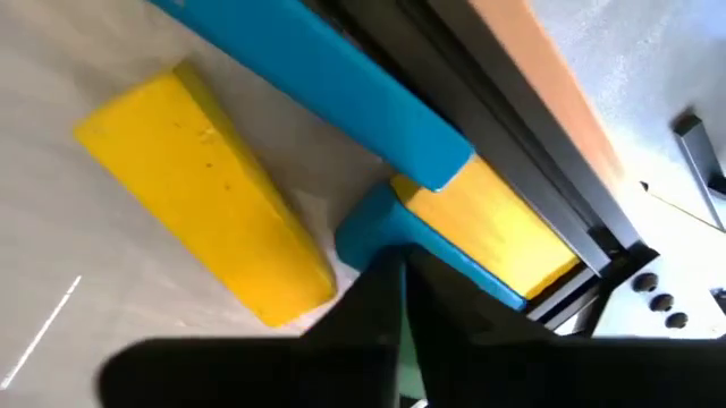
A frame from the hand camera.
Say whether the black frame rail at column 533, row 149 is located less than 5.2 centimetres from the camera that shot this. No.
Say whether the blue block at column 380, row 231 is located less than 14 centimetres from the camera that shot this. Yes.
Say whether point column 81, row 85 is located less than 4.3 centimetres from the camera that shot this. No.
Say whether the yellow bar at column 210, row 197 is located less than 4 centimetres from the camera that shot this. No.
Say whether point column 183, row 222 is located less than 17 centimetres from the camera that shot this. Yes.
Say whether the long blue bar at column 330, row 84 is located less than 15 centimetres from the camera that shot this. Yes.
